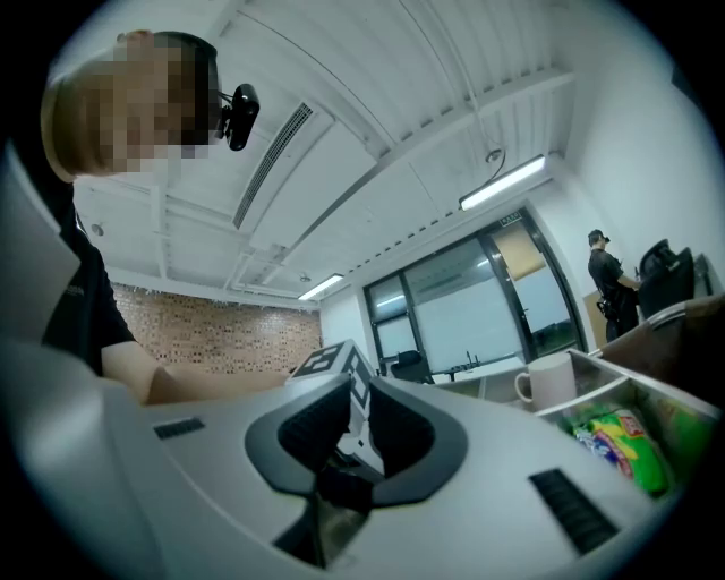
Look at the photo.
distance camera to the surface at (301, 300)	13.4 feet
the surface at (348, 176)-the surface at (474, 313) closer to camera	the surface at (348, 176)
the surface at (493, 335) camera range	7.5 feet
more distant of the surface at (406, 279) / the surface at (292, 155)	the surface at (406, 279)
